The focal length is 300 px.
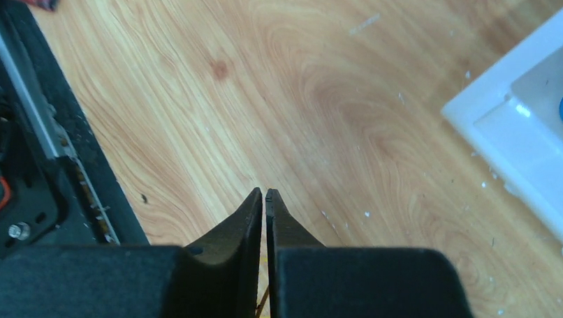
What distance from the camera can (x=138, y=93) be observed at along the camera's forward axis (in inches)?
9.25

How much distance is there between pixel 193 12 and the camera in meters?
0.231

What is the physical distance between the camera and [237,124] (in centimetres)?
21.1

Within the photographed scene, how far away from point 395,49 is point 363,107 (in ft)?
0.137

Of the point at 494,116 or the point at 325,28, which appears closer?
the point at 494,116

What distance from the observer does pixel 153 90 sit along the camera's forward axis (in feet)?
0.760

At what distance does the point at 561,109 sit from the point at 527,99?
16 millimetres

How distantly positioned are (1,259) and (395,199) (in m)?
0.305

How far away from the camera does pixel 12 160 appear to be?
242 mm

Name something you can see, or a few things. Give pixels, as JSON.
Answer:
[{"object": "thin yellow strand", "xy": [262, 304]}]

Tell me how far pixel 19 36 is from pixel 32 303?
0.366 m

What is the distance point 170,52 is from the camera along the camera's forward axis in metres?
0.232

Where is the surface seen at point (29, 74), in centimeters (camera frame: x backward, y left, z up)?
(-28.0, 24.0, 8.0)

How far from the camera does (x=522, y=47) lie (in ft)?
0.388

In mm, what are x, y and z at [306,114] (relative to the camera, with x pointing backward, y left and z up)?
(-200, -16, 30)

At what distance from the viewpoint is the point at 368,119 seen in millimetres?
190

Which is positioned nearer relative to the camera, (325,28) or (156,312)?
(156,312)

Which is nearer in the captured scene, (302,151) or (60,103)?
(302,151)
